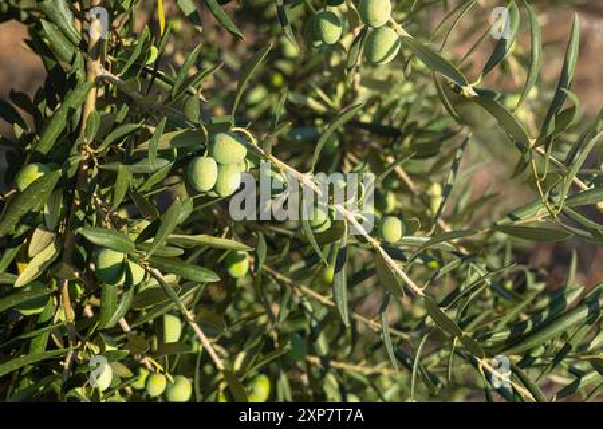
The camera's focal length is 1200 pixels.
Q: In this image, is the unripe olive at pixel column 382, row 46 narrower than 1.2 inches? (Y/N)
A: Y
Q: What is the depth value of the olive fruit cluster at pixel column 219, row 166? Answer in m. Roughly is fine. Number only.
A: 0.56
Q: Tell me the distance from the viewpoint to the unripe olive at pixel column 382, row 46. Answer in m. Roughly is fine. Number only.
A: 0.58
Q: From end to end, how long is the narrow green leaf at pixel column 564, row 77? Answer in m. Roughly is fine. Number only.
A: 0.06
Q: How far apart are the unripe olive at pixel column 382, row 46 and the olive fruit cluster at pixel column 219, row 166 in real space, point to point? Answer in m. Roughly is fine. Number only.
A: 0.10
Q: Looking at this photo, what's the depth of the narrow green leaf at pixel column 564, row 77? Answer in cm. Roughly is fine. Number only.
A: 62
